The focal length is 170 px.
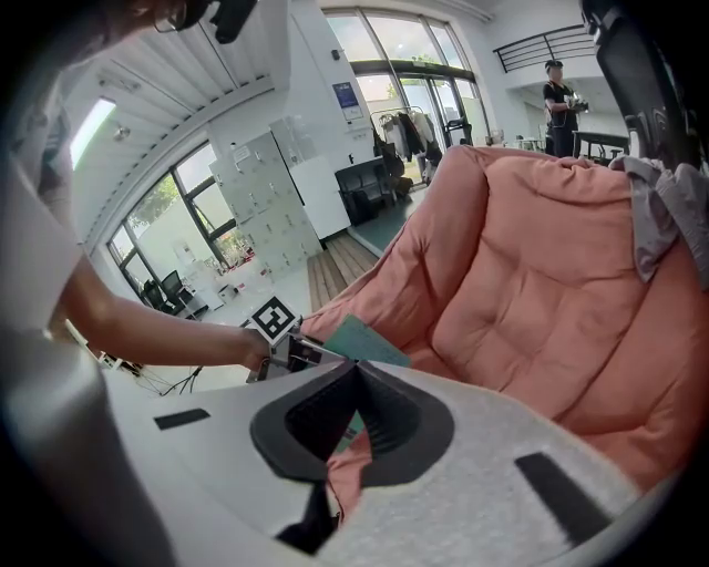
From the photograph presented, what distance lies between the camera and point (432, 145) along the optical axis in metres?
2.256

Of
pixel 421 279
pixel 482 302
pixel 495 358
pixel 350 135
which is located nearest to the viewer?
pixel 495 358

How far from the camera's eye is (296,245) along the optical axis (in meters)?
2.300

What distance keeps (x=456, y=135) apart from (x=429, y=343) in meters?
3.446

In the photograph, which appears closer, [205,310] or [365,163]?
[365,163]

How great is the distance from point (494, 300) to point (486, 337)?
8.1cm

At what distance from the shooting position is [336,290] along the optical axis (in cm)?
147.9

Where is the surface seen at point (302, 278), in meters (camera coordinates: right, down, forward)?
(-0.722, -0.013, 2.142)

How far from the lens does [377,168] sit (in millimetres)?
2401

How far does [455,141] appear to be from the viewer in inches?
84.61

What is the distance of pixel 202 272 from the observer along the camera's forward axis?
2277mm

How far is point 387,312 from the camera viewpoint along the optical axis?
39.6 centimetres

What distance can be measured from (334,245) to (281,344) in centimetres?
201.4

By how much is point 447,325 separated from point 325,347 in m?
0.297

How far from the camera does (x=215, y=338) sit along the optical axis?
0.209 metres

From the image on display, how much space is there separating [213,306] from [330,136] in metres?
3.536

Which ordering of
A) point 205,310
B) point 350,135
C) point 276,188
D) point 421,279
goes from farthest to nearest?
point 205,310 → point 350,135 → point 276,188 → point 421,279

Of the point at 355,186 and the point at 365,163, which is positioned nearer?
the point at 365,163

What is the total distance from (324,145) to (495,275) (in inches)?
112.82

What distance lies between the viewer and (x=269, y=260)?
2.267m

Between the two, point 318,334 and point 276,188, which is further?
point 276,188

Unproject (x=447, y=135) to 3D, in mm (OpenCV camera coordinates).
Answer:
(1592, -2575, 2231)

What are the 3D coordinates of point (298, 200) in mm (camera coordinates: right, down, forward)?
(-795, -1054, 2058)
